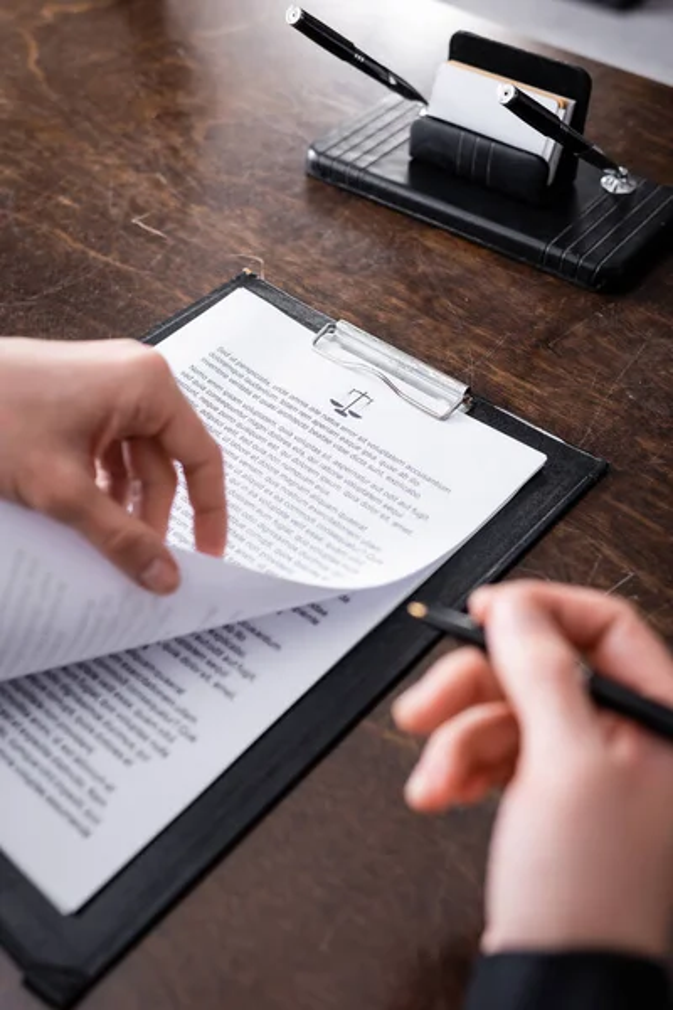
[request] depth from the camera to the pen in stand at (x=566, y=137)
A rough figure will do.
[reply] 1.04 m.
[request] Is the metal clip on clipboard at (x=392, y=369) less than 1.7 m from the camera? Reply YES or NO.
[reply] YES
